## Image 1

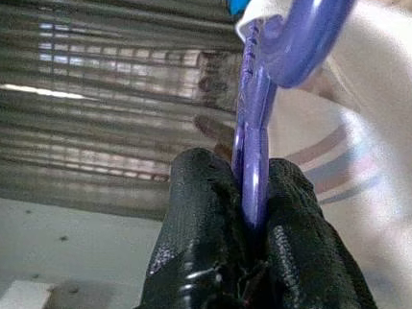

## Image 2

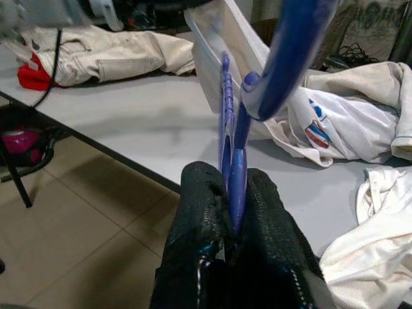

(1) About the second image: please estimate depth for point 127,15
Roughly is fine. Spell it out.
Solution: Ten inches.
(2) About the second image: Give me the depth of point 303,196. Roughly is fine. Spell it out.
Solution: Twelve inches.
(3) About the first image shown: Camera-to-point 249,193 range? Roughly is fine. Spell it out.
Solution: Three inches.
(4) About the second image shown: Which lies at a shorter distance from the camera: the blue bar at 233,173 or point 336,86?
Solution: The blue bar at 233,173.
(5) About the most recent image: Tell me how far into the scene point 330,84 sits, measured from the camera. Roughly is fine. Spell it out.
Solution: Sixteen inches.
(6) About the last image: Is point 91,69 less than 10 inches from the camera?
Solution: No.
